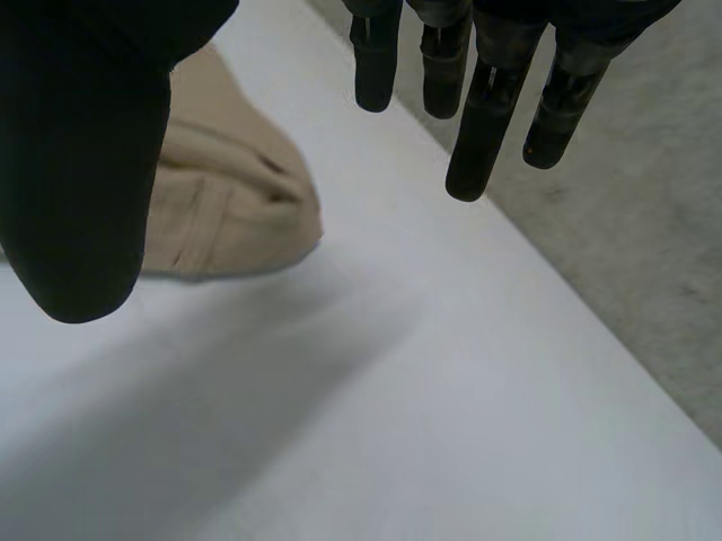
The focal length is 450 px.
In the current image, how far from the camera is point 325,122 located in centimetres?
56.8

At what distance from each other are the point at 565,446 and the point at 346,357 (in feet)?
0.77

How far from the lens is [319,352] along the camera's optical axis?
0.36 meters

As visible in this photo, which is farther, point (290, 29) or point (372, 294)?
point (290, 29)

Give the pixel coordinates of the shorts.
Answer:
[226,214]

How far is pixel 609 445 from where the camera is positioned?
17.74 inches

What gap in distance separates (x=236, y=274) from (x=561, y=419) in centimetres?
34.2

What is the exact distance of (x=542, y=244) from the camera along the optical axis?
637mm

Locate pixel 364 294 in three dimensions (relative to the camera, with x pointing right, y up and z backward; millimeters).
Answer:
(7, -26, -417)

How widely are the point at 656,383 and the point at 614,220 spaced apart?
0.23 m

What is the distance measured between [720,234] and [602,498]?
34.7 centimetres

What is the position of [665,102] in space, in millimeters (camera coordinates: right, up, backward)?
(364, 195, -521)

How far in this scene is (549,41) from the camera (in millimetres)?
568

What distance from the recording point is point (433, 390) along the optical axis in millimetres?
389

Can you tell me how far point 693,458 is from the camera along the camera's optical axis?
53.0 cm

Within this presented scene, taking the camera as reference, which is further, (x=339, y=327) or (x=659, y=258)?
(x=659, y=258)

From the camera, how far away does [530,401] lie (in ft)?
1.41
